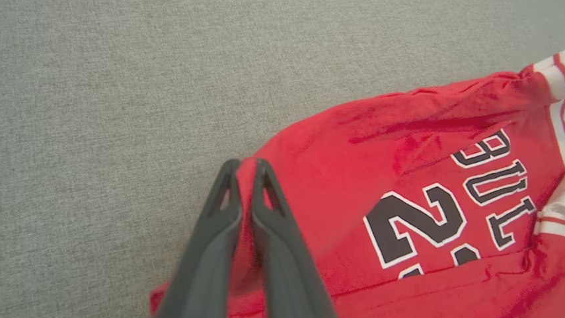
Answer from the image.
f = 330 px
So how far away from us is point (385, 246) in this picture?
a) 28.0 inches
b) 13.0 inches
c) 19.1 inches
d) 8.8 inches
d
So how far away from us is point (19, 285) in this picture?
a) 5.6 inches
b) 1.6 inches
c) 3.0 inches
a
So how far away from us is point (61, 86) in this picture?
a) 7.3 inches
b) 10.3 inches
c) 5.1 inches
a
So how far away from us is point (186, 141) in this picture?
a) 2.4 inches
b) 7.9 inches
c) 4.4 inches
b
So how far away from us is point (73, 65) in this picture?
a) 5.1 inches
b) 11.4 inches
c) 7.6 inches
c
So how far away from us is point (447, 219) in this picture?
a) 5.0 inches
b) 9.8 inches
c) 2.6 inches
b
